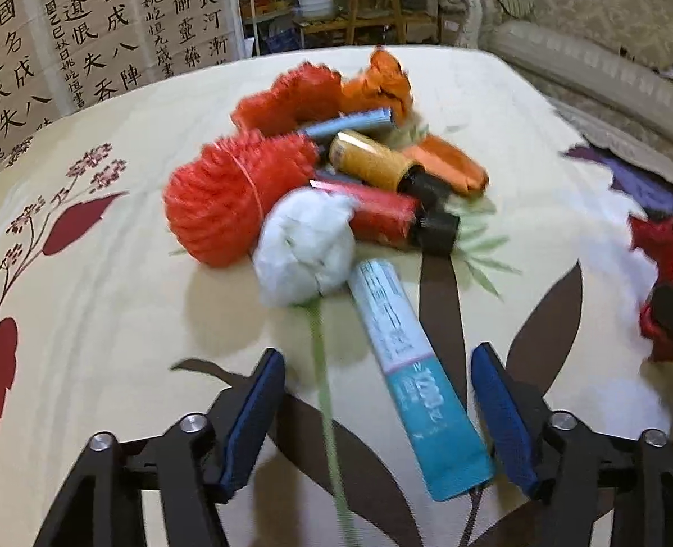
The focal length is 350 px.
Is the yellow bottle at pixel (x=373, y=160) further back in the scene than the orange wrapper at pixel (x=384, y=87)? Yes or no?
=> No
Check if the blue-and-white tube at pixel (x=418, y=384) is closer to camera than the black cap at pixel (x=438, y=233). Yes or no?
=> Yes
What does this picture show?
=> It shows a robot gripper over a patterned tablecloth with a cluster of small colourful items on it.
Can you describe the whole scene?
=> A two-fingered gripper reaches over a table covered with a pale cloth printed with leaves and flowers. On the cloth is a small pile of colourful things, including a ball of red yarn, a crumpled white bundle, small containers with black ends and a teal and white stick packet. Behind the table, a sheet with Chinese characters hangs at the left and part of a sofa shows at the right.
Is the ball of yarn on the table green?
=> No, the ball of yarn is red.
